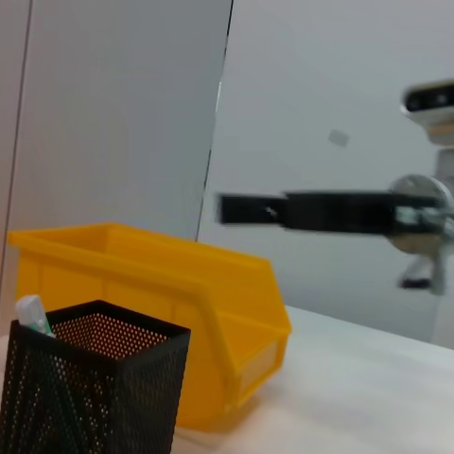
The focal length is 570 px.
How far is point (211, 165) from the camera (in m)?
0.948
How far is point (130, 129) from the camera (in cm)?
71.6
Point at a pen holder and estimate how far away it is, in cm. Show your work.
Position in the image: (89, 389)
Opposite edges: (5, 372), (180, 392)
Size in the image = sqrt((180 - 5)^2 + (392 - 372)^2) = 176 px
Physical size: about 9.8 cm
Distance from the camera = focal length * physical size / size in the image = 570 * 9.8 / 176 = 31.7 cm
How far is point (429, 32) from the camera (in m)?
0.878
